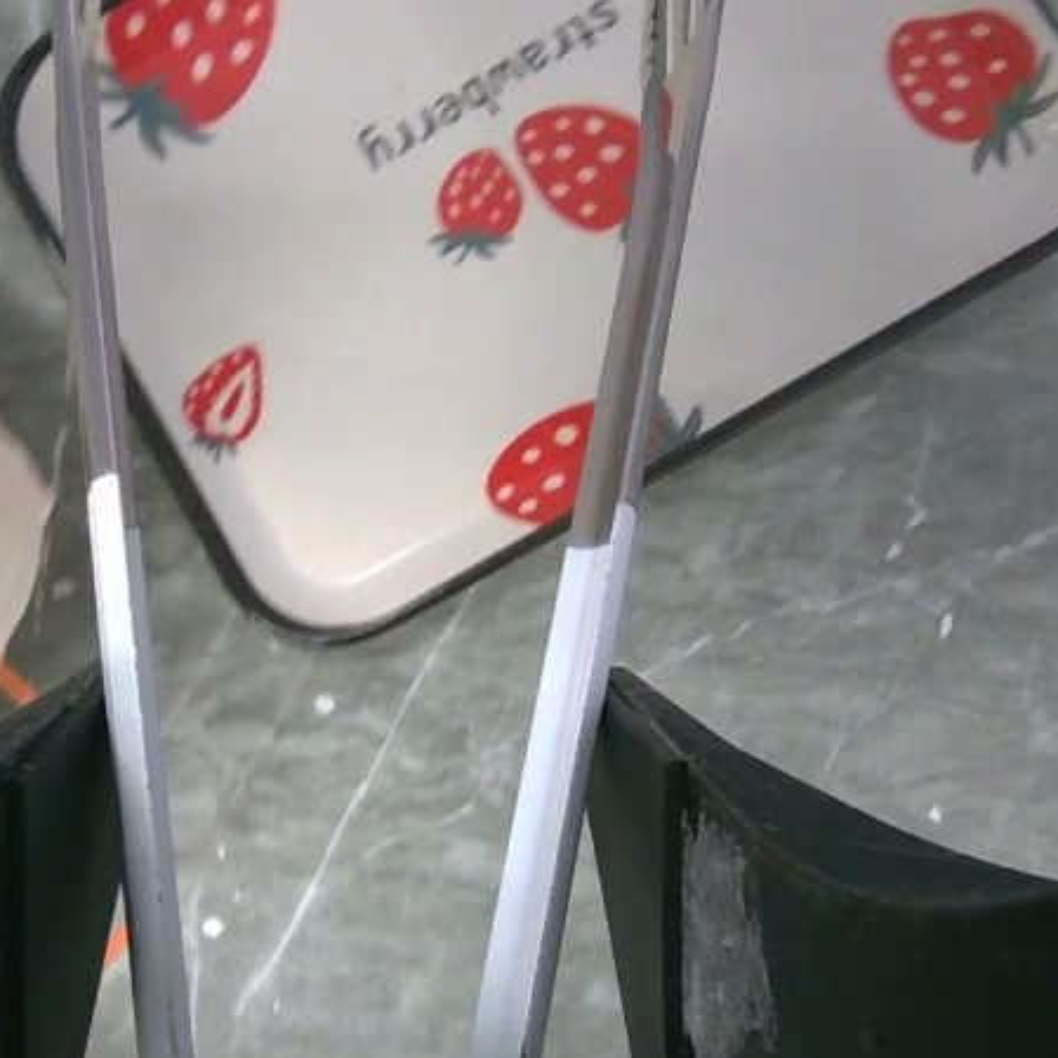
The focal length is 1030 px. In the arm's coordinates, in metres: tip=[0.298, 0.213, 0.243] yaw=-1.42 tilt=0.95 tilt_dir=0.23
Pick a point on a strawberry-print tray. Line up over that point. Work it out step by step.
Strawberry-print tray: pixel (368, 156)
Spot straight below the gripper: (462, 653)
Offset right in the picture ≈ -0.035 m
Offset up in the picture ≈ 0.190 m
Picture right, in the arm's axes = (cos(yaw), sin(yaw)) = (cos(-1.42), sin(-1.42)) = (0.150, -0.989)
Picture up, in the arm's axes = (-sin(yaw), cos(yaw)) = (0.989, 0.150)
Move = offset right * picture right + offset up * picture up = -0.035 * (0.150, -0.989) + 0.190 * (0.989, 0.150) = (0.183, 0.063) m
New position = tip + move = (0.298, 0.213) + (0.183, 0.063) = (0.481, 0.276) m
Distance to move = sqrt(0.183^2 + 0.063^2) = 0.194 m
Lined up before moving (within 0.02 m)? 0.194 >= 0.02, so no
